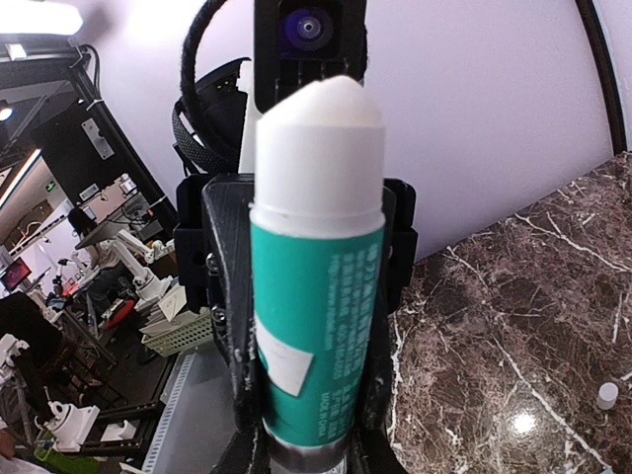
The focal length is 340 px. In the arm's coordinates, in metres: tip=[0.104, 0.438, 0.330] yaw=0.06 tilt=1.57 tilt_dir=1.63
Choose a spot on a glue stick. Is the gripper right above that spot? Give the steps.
Glue stick: at (317, 217)
Where the gripper would land: (308, 409)
Error right in the picture ≈ 0.033 m
Error up in the picture ≈ -0.016 m, ignoring height (the point only appears above the landing spot because of the viewpoint)
Picture right, in the arm's axes = (cos(yaw), sin(yaw)) = (cos(0.06), sin(0.06)) = (0.998, 0.060)
Picture up, in the arm's axes = (-sin(yaw), cos(yaw)) = (-0.060, 0.998)
Move = error right · picture right + error up · picture up = 0.033 · (0.998, 0.060) + (-0.016) · (-0.060, 0.998) = (0.034, -0.014) m
Target = tip + move = (0.104, 0.438) + (0.034, -0.014) = (0.138, 0.424) m
Distance to move = √(0.034² + (-0.014)²) = 0.037 m
Lined up (within 0.02 m)? 0.037 ≥ 0.02, so no
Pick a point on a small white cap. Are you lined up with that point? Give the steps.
Small white cap: at (319, 167)
Where the gripper would land: (308, 409)
Error right in the picture ≈ 0.037 m
Error up in the picture ≈ -0.015 m, ignoring height (the point only appears above the landing spot because of the viewpoint)
Picture right, in the arm's axes = (cos(yaw), sin(yaw)) = (cos(0.06), sin(0.06)) = (0.998, 0.060)
Picture up, in the arm's axes = (-sin(yaw), cos(yaw)) = (-0.060, 0.998)
Move = error right · picture right + error up · picture up = 0.037 · (0.998, 0.060) + (-0.015) · (-0.060, 0.998) = (0.038, -0.013) m
Target = tip + move = (0.104, 0.438) + (0.038, -0.013) = (0.142, 0.425) m
Distance to move = √(0.038² + (-0.013)²) = 0.040 m
Lined up (within 0.02 m)? 0.040 ≥ 0.02, so no
